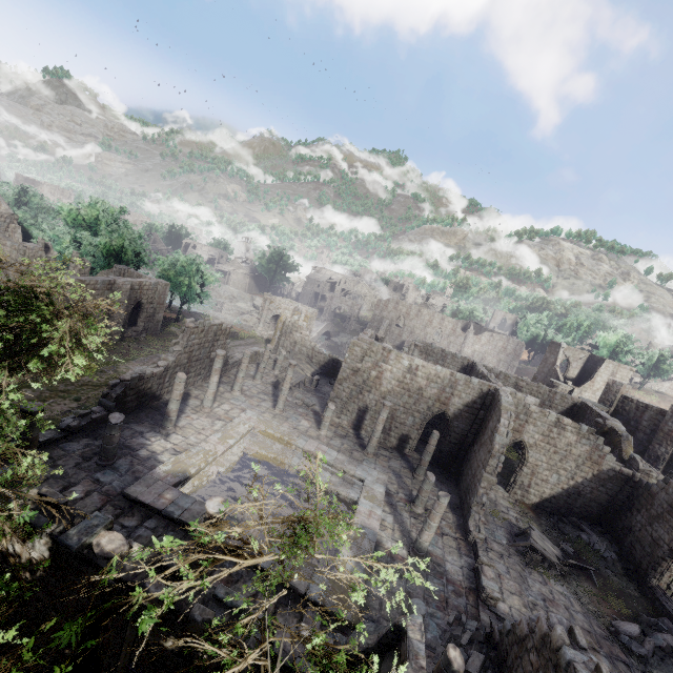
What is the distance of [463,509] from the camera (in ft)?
64.8

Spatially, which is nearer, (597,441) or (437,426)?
(597,441)

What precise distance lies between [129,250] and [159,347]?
15.6 metres

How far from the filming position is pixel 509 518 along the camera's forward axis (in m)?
20.8

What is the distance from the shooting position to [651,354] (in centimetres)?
7175

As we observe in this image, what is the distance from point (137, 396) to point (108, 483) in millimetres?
5774

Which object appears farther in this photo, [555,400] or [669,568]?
[555,400]

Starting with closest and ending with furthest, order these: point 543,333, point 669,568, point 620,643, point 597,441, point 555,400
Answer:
point 620,643 < point 669,568 < point 597,441 < point 555,400 < point 543,333

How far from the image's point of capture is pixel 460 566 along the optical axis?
15.6m

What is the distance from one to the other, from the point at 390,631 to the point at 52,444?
52.7 feet

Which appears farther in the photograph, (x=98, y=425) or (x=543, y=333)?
(x=543, y=333)

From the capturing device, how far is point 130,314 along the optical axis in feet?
106

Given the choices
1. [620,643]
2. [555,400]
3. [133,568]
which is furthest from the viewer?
[555,400]

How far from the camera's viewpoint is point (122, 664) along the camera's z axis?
7.07 m

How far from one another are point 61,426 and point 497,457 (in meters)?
21.7

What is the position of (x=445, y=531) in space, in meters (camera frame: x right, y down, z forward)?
(5.72, 10.25, 17.69)

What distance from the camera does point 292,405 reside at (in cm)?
2605

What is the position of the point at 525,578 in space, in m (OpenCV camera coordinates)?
(9.12, 11.72, 16.27)

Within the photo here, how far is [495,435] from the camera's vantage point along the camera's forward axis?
18.8 metres

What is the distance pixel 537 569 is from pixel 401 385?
12.4 metres

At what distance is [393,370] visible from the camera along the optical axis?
24406 mm

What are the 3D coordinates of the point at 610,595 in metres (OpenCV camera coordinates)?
(13.74, 13.00, 16.88)

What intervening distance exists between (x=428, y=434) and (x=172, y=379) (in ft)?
67.9
